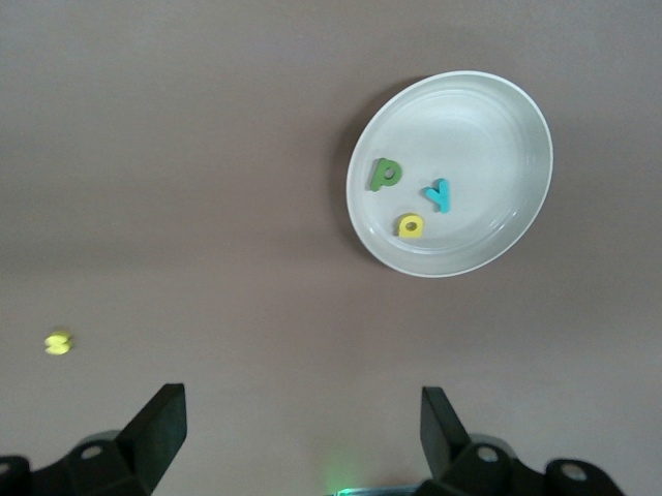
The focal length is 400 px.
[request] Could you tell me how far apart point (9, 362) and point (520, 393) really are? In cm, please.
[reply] About 62.8 centimeters.
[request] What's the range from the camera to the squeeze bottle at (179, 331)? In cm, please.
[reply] I can't tell, because I don't see any squeeze bottle.
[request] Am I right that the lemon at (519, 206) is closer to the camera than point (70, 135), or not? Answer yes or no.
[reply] I don't see the lemon anywhere in the frame.
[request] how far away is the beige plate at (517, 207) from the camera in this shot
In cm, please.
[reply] About 40.5 centimeters.
